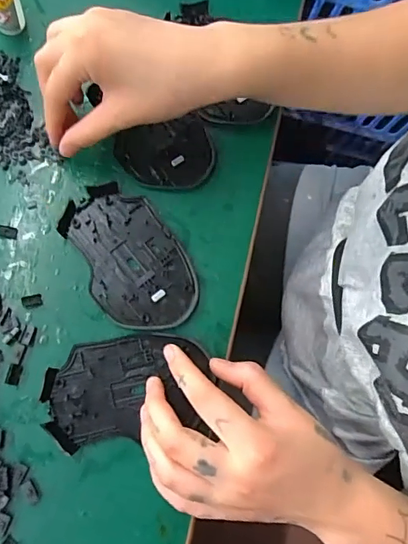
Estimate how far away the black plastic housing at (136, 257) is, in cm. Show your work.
Opposite edges: (86, 187), (189, 317)
Physical size ≈ 12.0 cm
Size in pixels = √((189 − 86)² + (317 − 187)²) = 166 px
Focal length ≈ 450 px
Distance = focal length × physical size / size in pixels = 450 × 12.0 / 166 = 32.5 cm
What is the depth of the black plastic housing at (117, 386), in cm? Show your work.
Opposite edges: (39, 399), (215, 378)
Physical size ≈ 11.9 cm
Size in pixels = √((215 − 39)² + (399 − 378)²) = 177 px
Distance = focal length × physical size / size in pixels = 450 × 11.9 / 177 = 30.3 cm
